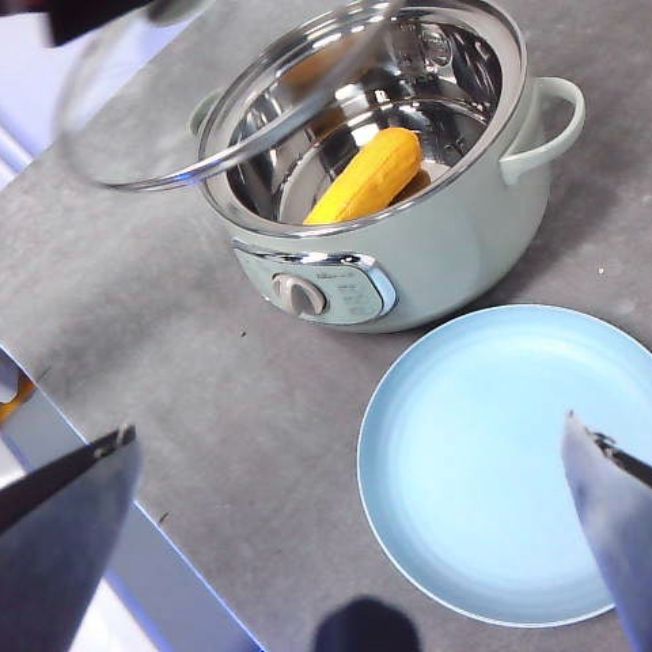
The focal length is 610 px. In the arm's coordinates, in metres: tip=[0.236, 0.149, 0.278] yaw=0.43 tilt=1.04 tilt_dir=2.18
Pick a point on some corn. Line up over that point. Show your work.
Corn: pixel (367, 178)
Where the gripper would land: (491, 650)
Offset right in the picture ≈ -0.041 m
Offset up in the picture ≈ 0.296 m
Picture right, in the arm's axes = (cos(yaw), sin(yaw)) = (cos(0.43), sin(0.43)) = (0.909, 0.417)
Picture up, in the arm's axes = (-sin(yaw), cos(yaw)) = (-0.417, 0.909)
Move = offset right × picture right + offset up × picture up = -0.041 × (0.909, 0.417) + 0.296 × (-0.417, 0.909) = (-0.161, 0.252) m
Target = tip + move = (0.236, 0.149) + (-0.161, 0.252) = (0.075, 0.401) m
Distance to move = √((-0.161)² + 0.252²) = 0.299 m
Lined up before moving (within 0.02 m)? 0.299 ≥ 0.02, so no
